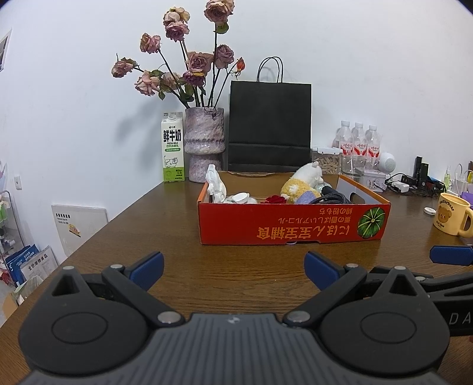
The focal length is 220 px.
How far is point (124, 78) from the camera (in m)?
0.713
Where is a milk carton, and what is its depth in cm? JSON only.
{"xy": [173, 147], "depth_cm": 69.1}
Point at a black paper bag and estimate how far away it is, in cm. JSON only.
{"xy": [269, 124], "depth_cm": 63.8}
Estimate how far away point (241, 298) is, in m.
0.229
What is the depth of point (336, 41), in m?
0.612
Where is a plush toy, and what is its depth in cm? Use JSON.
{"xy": [301, 184], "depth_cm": 45.6}
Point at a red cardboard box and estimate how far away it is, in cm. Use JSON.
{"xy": [289, 227], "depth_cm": 32.4}
